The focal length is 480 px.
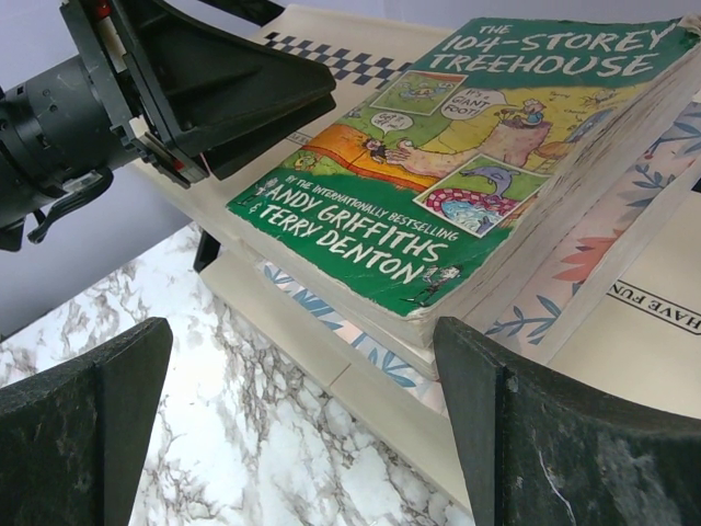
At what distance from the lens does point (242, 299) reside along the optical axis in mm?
531

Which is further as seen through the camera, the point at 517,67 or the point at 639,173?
the point at 517,67

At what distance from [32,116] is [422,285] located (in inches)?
7.77

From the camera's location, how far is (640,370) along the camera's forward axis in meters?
0.18

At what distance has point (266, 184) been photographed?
0.750 feet

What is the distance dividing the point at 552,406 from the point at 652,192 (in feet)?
0.54

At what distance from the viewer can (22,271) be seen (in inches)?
25.08

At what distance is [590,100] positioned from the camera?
7.97 inches

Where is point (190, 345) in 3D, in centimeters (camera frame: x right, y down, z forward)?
(-18.8, 9.7, 54.2)

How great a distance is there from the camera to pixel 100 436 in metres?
0.10

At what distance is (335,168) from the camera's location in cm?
22.1

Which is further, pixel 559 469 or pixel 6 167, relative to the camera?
pixel 6 167

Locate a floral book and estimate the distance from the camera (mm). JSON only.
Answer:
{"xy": [609, 220], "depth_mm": 199}

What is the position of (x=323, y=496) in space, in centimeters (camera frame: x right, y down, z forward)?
(-2.4, 20.1, 40.4)

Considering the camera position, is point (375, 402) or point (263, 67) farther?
point (375, 402)

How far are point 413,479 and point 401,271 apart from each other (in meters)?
0.29

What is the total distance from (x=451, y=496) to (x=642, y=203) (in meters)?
0.26

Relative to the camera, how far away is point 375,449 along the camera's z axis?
16.50 inches
